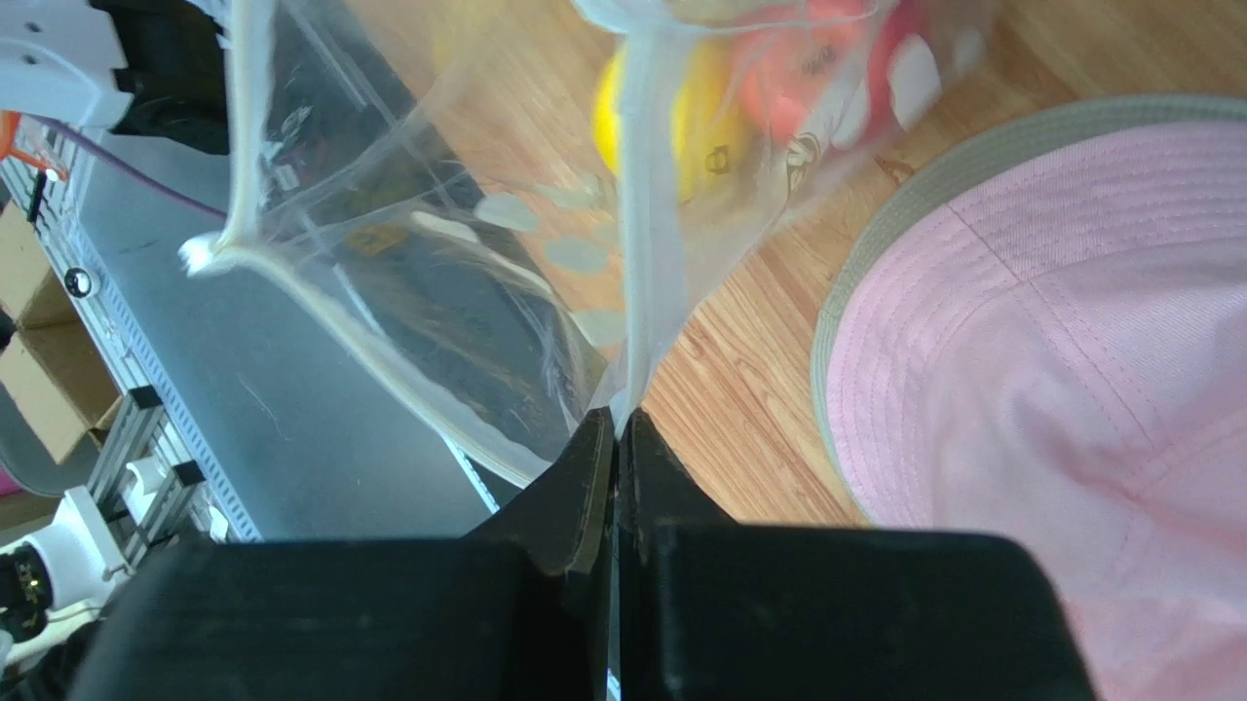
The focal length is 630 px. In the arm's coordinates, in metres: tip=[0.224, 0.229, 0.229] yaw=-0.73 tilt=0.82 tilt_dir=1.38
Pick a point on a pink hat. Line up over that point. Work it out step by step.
Pink hat: at (1054, 394)
Where the gripper would land: (817, 306)
Error right in the picture ≈ 0.096 m
Error up in the picture ≈ -0.004 m
Picture right, in the arm's axes = (cos(yaw), sin(yaw)) = (cos(-0.73), sin(-0.73)) = (0.745, -0.667)
Picture up, in the arm's axes = (-sin(yaw), cos(yaw)) = (0.667, 0.745)
Move = error right * picture right + error up * picture up = 0.096 * (0.745, -0.667) + (-0.004) * (0.667, 0.745) = (0.069, -0.067) m
Goal = tip + move = (0.224, 0.229) + (0.069, -0.067) = (0.293, 0.162) m
Length of the move = sqrt(0.069^2 + (-0.067)^2) = 0.096 m
Lined up to begin with (within 0.02 m)? 0.096 >= 0.02, so no
